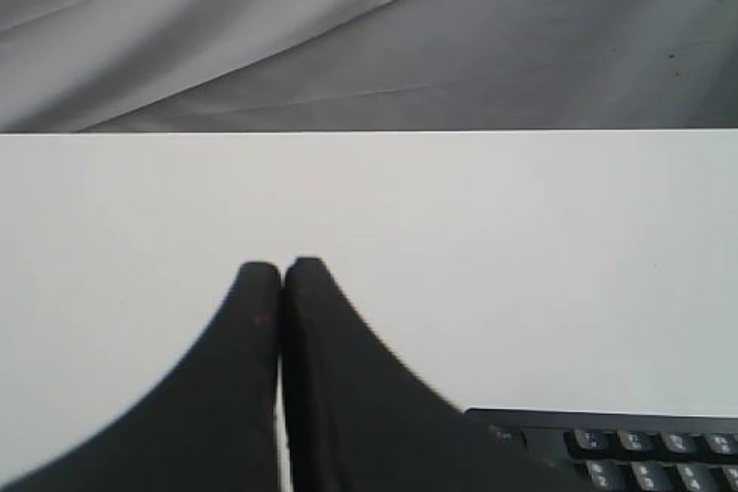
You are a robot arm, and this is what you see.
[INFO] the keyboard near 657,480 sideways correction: Right: 150 mm
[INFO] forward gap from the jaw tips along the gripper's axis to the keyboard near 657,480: 131 mm
